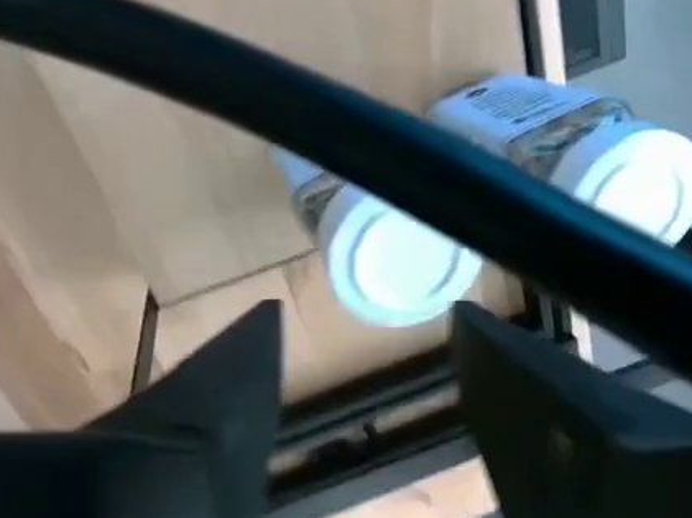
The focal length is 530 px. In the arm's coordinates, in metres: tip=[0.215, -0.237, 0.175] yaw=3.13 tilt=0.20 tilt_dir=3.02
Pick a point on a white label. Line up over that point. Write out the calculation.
White label: pixel (516, 102)
Going straight down, the gripper lands at: (340, 267)
Error right in the image ≈ 0.086 m
Error up in the image ≈ 0.028 m
Image right, in the arm's axes = (cos(yaw), sin(yaw)) = (cos(3.13), sin(3.13)) = (-1.000, 0.012)
Image up, in the arm's axes = (-sin(yaw), cos(yaw)) = (-0.012, -1.000)
Move = error right × image right + error up × image up = 0.086 × (-1.000, 0.012) + 0.028 × (-0.012, -1.000) = (-0.086, -0.027) m
New position = tip + move = (0.215, -0.237) + (-0.086, -0.027) = (0.129, -0.264) m
Distance to move = √((-0.086)² + (-0.027)²) = 0.090 m
Lined up already (within 0.02 m)? 0.090 ≥ 0.02, so no
